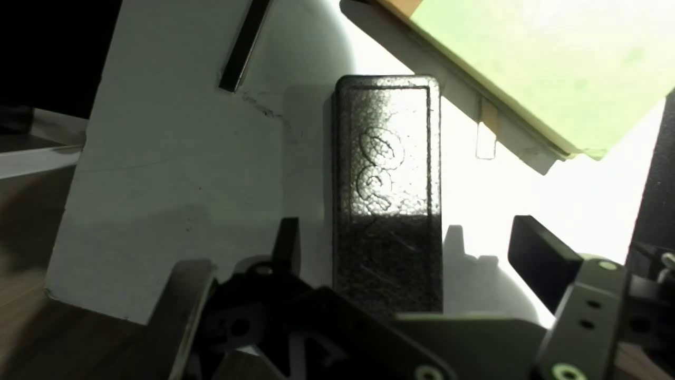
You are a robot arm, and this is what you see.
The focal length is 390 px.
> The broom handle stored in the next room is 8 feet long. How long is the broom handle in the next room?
The broom handle is 8 feet long.
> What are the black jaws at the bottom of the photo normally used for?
Gripping and picking up objects
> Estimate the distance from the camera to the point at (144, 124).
about 21.5 centimeters
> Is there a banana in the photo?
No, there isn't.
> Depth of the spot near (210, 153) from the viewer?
about 21.3 centimeters
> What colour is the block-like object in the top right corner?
It is pale green.
